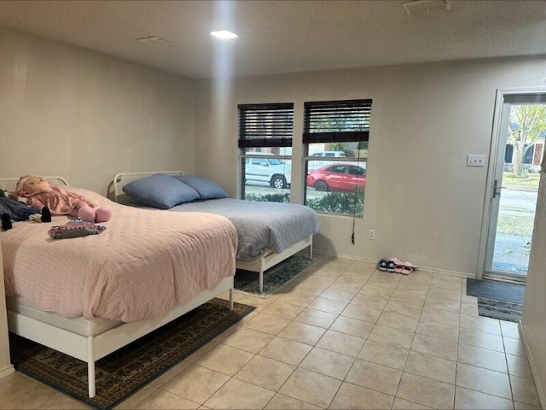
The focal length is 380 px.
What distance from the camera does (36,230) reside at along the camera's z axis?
2.32 meters

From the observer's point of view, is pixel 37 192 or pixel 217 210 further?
pixel 217 210

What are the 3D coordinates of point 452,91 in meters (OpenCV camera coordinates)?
(1.81, -1.14, 3.80)

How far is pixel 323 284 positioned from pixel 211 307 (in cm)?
116

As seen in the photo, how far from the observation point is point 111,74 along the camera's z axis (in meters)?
3.88

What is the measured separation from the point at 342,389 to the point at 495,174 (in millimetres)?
2847

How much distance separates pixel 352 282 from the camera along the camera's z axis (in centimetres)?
372

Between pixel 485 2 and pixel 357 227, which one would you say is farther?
pixel 357 227

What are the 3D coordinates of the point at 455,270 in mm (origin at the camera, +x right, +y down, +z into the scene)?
(1926, 690, 3990)

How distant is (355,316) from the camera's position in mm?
2959

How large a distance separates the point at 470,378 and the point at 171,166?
389 cm

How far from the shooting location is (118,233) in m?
2.29

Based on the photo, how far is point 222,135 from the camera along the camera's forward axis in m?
5.00

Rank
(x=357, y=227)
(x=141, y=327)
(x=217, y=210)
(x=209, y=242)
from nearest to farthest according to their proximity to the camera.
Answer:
(x=141, y=327) → (x=209, y=242) → (x=217, y=210) → (x=357, y=227)

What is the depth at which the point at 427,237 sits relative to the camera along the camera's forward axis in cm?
407

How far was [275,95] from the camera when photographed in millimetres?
4625

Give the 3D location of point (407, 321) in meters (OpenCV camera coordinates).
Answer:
(1.03, 0.89, 2.89)

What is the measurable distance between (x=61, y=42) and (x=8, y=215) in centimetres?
184

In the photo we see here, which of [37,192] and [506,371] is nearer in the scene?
[506,371]

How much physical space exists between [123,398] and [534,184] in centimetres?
396

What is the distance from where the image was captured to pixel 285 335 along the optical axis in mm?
2639

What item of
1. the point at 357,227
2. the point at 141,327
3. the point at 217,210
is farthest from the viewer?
the point at 357,227

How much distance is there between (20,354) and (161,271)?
106 centimetres
